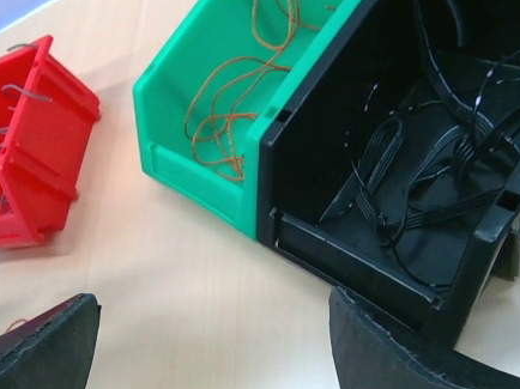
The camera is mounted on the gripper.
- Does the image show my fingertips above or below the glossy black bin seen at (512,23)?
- Below.
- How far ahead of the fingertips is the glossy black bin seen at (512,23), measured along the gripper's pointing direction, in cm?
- 16.4 centimeters.
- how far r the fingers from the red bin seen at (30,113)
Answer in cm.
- 31.7 centimeters.
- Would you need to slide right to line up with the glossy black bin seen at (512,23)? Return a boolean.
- True
